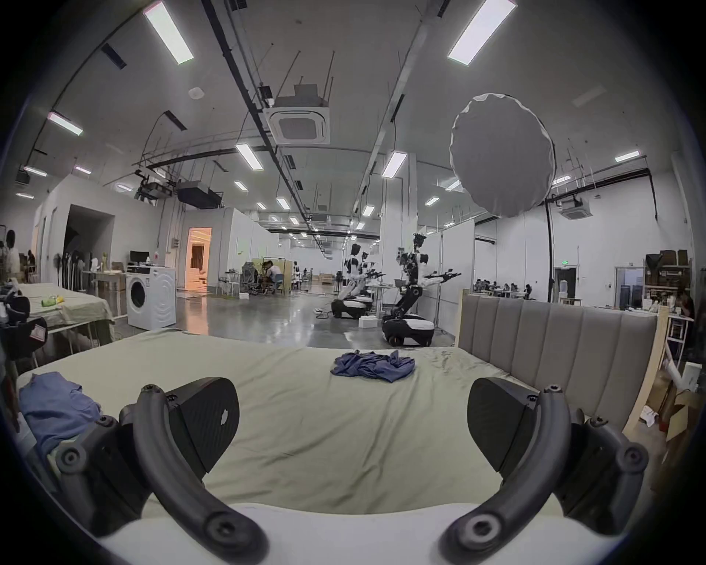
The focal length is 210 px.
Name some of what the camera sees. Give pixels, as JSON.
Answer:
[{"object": "headboard", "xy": [553, 343]}]

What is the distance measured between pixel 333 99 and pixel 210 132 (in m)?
4.015

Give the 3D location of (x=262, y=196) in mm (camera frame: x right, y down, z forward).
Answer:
(-3894, -3709, 8038)

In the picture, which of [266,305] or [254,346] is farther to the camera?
[266,305]

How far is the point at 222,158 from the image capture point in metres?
6.034

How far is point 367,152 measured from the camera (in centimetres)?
630.1

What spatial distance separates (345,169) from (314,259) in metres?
3.776

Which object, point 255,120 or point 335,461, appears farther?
point 255,120

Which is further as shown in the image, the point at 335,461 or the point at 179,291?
the point at 179,291

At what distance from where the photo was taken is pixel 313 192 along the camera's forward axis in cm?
886.2

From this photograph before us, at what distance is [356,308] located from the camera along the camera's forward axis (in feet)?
13.776

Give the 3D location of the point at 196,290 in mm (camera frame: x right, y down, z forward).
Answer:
(-5650, 286, 6189)

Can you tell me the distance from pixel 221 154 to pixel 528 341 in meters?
6.083

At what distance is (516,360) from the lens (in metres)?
0.706

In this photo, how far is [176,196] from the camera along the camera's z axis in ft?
17.830

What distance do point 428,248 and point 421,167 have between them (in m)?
4.677

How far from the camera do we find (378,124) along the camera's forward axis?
4.833 m

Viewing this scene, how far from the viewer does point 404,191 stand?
6392 millimetres
